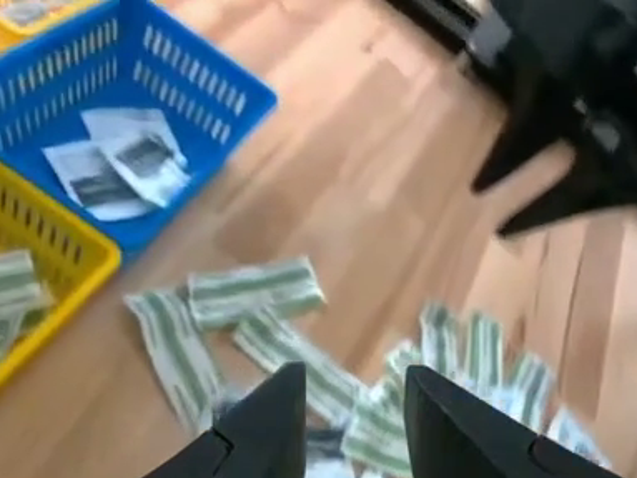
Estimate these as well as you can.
Moving rightward in the image from the thin pale strip at 436,317, is the gripper heading toward or away from the green-and-white strip at 275,285?
A: away from
B: toward
=> A
If image x increased to the left instead, would the x of the green-and-white strip at 275,285 minus the x of the thin pale strip at 436,317 be positive or negative?
A: positive
B: negative
=> A
Of the two upright gridlines in a rule-of-thirds overlay, which one, right or left, is more distant from the blue bin at 118,59?
A: left
B: right
=> B
